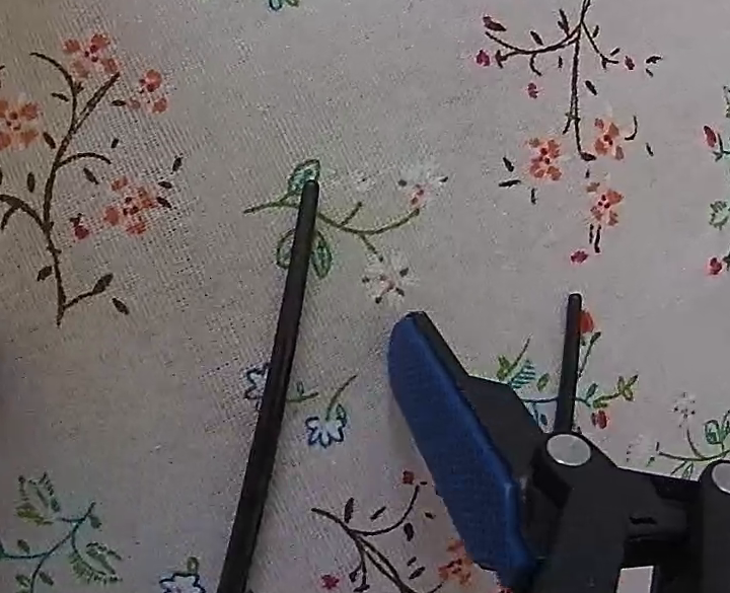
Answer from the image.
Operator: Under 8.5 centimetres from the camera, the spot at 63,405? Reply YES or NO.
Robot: NO
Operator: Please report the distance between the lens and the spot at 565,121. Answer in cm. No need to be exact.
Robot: The depth is 14 centimetres.
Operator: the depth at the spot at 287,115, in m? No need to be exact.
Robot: Somewhere near 0.12 metres.
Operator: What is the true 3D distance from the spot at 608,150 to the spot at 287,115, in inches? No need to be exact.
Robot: 3 inches or so.
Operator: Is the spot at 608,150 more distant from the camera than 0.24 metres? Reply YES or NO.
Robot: NO
